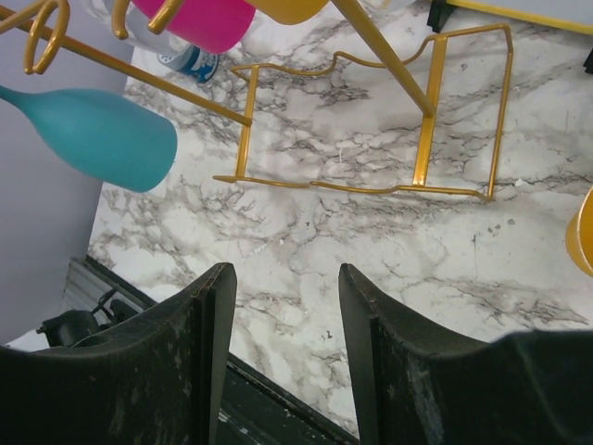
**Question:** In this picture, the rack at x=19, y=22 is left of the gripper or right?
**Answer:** left

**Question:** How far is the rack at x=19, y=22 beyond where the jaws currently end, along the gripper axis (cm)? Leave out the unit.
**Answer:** 11.1

